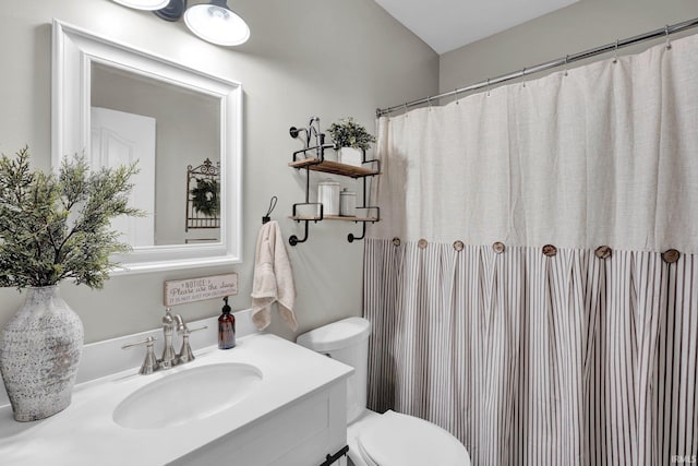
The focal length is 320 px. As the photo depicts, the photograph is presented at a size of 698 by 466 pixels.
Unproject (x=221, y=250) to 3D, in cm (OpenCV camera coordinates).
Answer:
(-47, 6, 119)

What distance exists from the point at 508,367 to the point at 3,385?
66.8 inches

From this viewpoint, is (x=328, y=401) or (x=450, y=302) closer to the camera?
(x=328, y=401)

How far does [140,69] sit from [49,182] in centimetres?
46

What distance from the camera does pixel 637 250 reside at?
45.2 inches

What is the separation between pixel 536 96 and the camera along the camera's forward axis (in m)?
1.36

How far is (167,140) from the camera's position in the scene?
3.50ft

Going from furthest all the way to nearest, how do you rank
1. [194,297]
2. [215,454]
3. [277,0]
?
1. [277,0]
2. [194,297]
3. [215,454]

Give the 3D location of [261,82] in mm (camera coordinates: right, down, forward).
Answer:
(-357, -611, 1307)

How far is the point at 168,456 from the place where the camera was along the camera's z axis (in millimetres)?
624

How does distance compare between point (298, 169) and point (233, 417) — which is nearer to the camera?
point (233, 417)

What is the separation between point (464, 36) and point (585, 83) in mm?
1163

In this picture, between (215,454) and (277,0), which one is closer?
(215,454)

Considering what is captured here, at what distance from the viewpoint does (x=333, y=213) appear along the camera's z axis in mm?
1463

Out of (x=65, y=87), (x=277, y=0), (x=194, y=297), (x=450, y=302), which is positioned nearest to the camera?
(x=65, y=87)

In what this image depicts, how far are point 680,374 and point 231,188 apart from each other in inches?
67.3

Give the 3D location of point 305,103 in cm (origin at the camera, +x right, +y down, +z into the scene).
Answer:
(-20, -60, 148)

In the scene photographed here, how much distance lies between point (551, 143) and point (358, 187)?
918mm

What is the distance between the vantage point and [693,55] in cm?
105

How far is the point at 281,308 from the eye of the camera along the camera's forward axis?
133 cm

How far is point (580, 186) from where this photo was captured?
1.26 m

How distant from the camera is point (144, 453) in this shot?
63 centimetres

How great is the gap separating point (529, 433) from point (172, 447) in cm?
142
